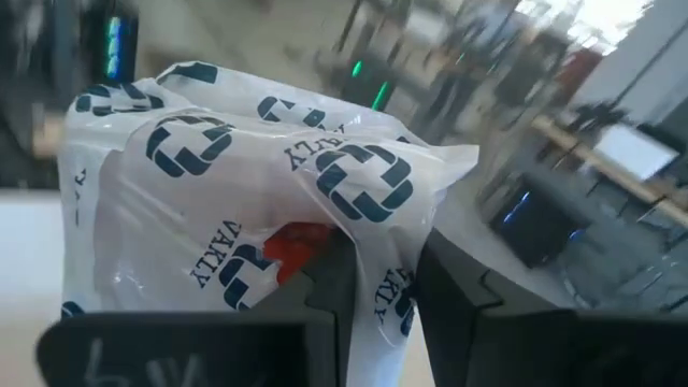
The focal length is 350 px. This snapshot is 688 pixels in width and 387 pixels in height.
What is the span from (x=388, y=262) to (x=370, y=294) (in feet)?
0.033

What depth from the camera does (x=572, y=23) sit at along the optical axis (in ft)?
9.917

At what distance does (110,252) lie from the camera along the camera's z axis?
10.3 centimetres

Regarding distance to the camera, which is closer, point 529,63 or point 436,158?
point 436,158

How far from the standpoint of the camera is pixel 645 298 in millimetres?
2465

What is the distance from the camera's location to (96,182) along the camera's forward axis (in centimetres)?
9.9

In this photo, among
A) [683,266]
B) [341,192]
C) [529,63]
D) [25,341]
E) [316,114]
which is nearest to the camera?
[341,192]

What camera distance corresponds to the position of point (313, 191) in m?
0.089

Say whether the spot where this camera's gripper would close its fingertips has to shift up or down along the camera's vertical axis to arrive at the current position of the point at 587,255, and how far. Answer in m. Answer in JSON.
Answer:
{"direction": "down", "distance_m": 0.509}

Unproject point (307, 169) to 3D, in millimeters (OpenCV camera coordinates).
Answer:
(-9, -5, 90)

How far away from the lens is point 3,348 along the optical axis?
0.264 metres

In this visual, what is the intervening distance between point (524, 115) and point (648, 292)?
1735 millimetres

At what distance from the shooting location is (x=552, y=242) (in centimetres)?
252.2

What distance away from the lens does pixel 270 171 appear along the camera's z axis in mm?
91

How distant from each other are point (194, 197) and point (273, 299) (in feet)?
0.147

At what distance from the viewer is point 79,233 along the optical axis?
0.103 meters

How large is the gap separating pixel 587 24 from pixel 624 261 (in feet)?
6.740

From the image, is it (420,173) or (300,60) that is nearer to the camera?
(420,173)

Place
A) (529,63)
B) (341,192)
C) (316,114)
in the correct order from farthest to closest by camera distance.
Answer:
(529,63) > (316,114) > (341,192)

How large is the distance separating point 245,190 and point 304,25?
349.5cm

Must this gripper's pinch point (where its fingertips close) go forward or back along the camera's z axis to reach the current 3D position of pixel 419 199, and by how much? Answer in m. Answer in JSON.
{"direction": "back", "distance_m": 0.022}

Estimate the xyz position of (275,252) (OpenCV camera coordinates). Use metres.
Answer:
(-0.018, 0.017, 0.095)

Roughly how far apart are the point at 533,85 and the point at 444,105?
2.713 feet

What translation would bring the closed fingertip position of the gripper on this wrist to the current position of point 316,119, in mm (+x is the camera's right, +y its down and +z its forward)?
(-20, -42, 8)

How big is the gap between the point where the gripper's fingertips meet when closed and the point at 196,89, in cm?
8.6

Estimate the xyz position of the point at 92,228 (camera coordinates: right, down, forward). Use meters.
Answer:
(-0.075, 0.012, 0.102)

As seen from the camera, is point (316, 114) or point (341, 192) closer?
point (341, 192)
